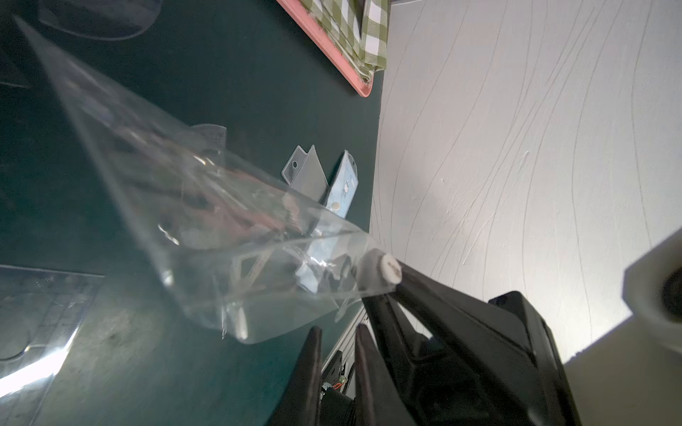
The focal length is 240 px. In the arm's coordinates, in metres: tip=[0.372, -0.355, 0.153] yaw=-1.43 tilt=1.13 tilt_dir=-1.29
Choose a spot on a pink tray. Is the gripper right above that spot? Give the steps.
Pink tray: at (304, 21)
Going straight down, the gripper lands at: (138, 257)
Offset right in the picture ≈ 0.185 m
Offset up in the picture ≈ 0.166 m
Picture right, in the arm's axes = (cos(yaw), sin(yaw)) = (cos(-1.43), sin(-1.43)) = (0.140, -0.990)
Picture up, in the arm's axes = (-sin(yaw), cos(yaw)) = (0.990, 0.140)
Move = offset right · picture right + offset up · picture up = 0.185 · (0.140, -0.990) + 0.166 · (0.990, 0.140) = (0.190, -0.160) m
New position = tip + move = (0.372, -0.355) + (0.190, -0.160) = (0.562, -0.515) m
Length of the move = √(0.190² + (-0.160)²) = 0.248 m
Lined up (within 0.02 m)? 0.248 ≥ 0.02, so no
